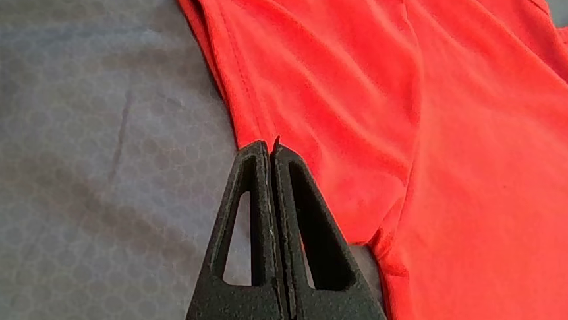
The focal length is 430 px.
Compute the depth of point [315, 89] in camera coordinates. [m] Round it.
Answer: 0.22 m
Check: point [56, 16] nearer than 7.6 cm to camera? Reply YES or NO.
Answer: NO
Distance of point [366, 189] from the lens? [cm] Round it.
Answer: 23 cm
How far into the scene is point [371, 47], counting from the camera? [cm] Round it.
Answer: 25 cm
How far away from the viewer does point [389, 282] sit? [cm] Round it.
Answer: 23 cm
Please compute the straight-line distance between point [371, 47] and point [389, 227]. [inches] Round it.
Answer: 4 in
